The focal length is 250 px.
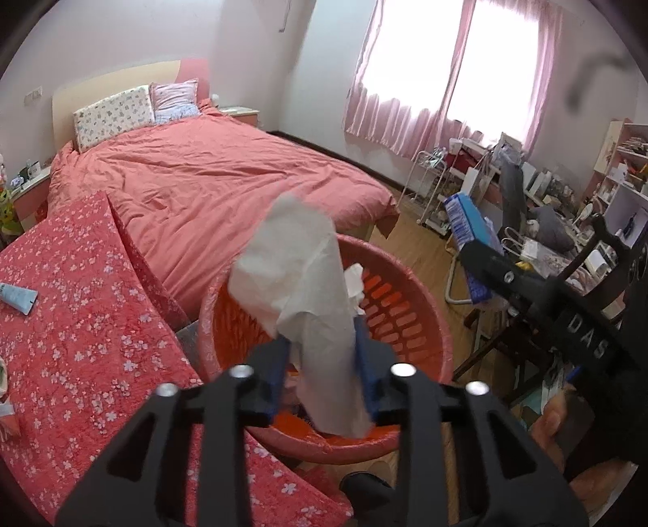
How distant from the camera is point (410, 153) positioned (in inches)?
76.50

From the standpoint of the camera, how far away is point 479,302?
0.111 meters

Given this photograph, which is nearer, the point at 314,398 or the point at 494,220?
the point at 314,398

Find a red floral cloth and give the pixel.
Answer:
(89, 324)

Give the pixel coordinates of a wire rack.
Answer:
[438, 187]

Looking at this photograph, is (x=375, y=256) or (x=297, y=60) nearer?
(x=375, y=256)

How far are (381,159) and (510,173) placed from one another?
1.557 metres

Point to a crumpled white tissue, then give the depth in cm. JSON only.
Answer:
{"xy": [300, 264], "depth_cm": 10.9}

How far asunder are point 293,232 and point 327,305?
0.037m

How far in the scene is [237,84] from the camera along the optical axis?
1.941 m

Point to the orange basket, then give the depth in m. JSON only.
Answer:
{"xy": [389, 312], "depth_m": 0.340}

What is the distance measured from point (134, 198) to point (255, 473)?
0.938 m

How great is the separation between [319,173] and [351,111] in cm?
156.7

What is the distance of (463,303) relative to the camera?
3.957 feet

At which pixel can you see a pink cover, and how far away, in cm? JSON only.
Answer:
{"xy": [211, 178], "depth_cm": 87.1}

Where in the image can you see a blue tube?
(18, 298)

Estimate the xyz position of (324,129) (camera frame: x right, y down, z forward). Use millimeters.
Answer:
(23, -1479, 2432)

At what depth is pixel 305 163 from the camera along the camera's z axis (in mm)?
1101

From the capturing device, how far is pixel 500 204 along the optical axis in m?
1.365

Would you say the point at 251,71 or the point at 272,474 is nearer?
the point at 272,474

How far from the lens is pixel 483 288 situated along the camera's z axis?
0.358 ft

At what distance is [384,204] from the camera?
1.083 m

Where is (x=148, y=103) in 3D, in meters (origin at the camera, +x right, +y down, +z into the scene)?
(-1.311, -1.222, 1.225)
